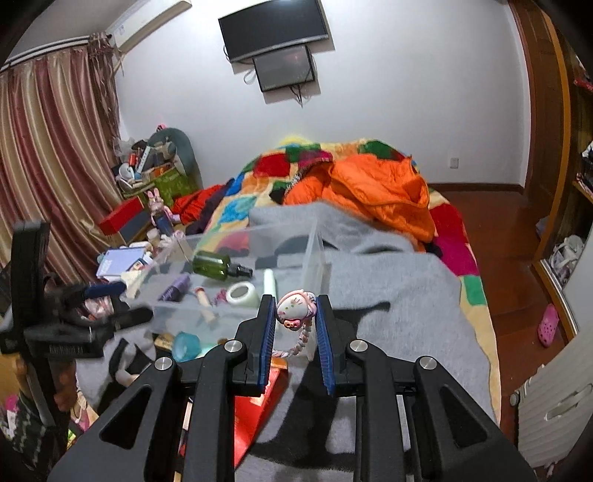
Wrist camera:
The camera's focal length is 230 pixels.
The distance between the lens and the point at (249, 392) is 2.5 inches.
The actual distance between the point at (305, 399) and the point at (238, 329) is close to 5.4 inches.
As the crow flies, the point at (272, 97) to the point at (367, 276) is 64.9 inches.
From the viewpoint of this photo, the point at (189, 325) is 9.1 inches away.
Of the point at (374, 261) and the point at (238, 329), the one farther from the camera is the point at (374, 261).
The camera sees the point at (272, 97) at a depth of 56.9 inches.
